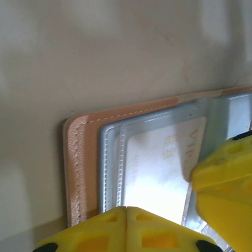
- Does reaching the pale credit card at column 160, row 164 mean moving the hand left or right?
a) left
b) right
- b
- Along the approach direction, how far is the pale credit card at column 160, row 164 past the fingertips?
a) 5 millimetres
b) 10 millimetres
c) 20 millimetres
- c
